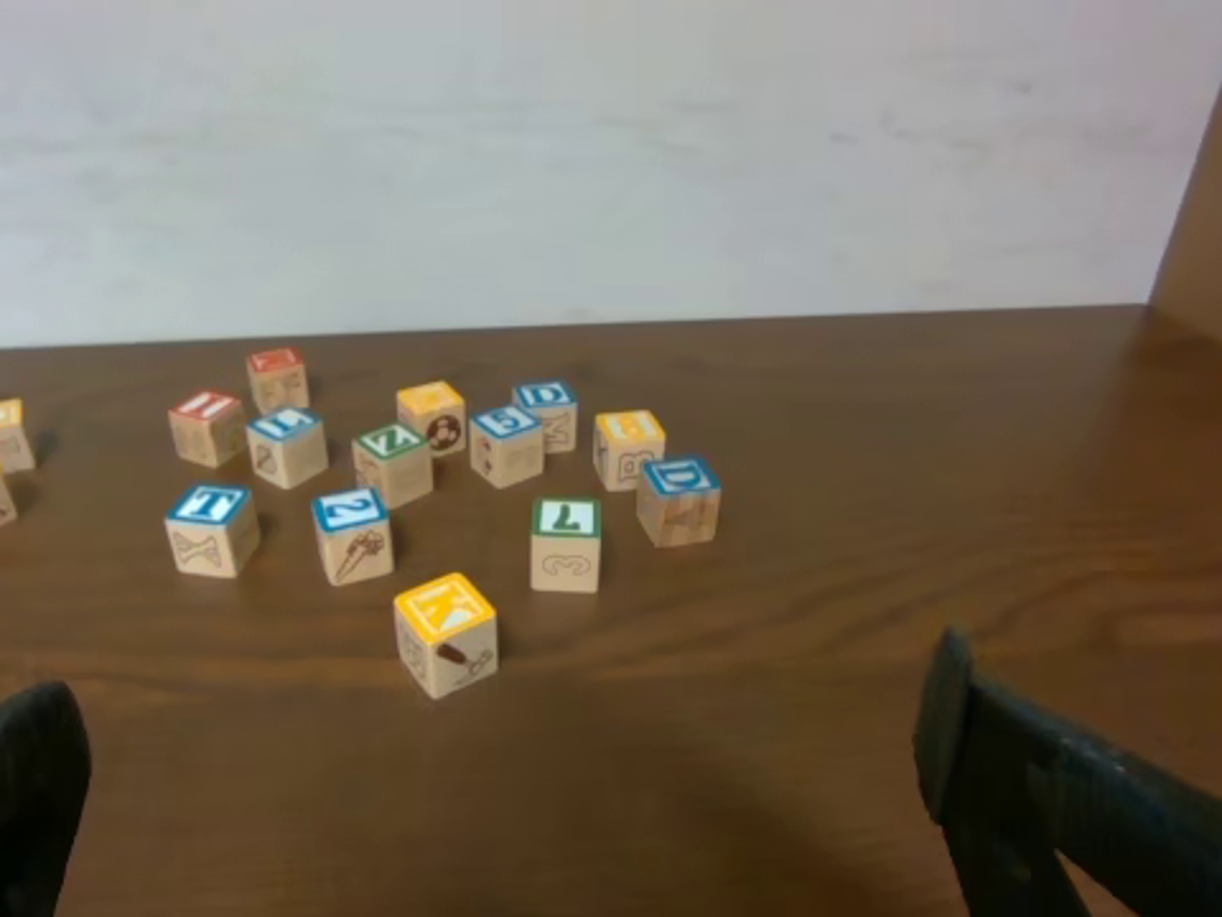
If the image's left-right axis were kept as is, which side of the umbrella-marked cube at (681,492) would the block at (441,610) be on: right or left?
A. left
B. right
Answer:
A
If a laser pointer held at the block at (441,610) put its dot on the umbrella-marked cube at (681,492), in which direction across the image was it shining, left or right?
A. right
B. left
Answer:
A
